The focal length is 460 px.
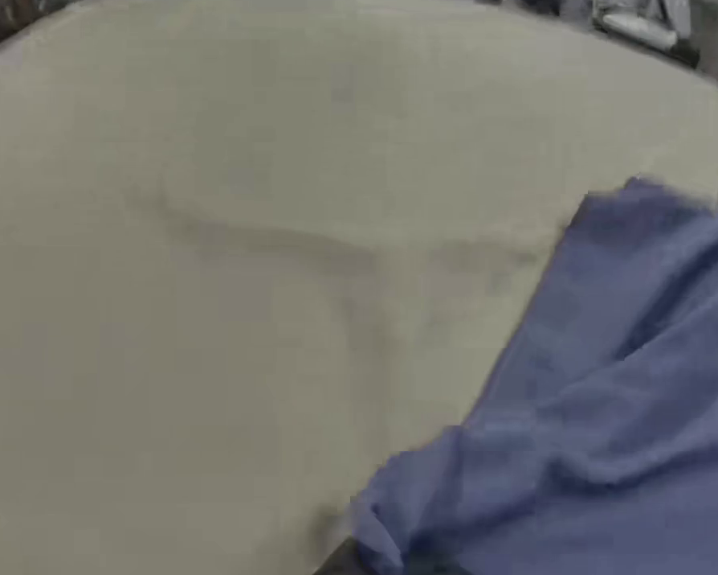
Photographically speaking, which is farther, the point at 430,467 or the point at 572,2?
the point at 572,2

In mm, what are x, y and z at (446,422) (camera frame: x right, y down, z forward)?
(35, 54, 175)

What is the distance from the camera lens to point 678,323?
19.7cm

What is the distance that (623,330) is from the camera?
0.20 m

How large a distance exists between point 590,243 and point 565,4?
380.6 centimetres

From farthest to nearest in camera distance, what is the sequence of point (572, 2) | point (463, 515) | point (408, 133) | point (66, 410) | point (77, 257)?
point (572, 2) → point (408, 133) → point (77, 257) → point (66, 410) → point (463, 515)

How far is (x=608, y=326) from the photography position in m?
0.20

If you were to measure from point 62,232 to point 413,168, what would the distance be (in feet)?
0.75

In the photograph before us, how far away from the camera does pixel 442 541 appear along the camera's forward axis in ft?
0.41

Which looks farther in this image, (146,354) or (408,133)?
(408,133)

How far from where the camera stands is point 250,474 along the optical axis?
156 millimetres

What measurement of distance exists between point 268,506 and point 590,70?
678mm

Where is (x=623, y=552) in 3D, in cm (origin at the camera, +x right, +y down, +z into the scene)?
(9.4, 9.1, 12.5)

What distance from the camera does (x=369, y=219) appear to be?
0.26 metres

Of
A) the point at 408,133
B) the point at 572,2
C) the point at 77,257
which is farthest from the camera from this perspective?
the point at 572,2

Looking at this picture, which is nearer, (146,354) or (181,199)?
(146,354)

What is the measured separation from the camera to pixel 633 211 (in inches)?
10.41

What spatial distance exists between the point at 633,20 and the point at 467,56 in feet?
9.05

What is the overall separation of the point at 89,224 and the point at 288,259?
0.434ft

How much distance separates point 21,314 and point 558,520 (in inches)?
10.53

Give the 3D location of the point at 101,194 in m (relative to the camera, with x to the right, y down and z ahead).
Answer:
(-0.170, -0.066, 0.272)

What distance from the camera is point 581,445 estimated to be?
0.15 m

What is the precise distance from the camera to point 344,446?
166mm
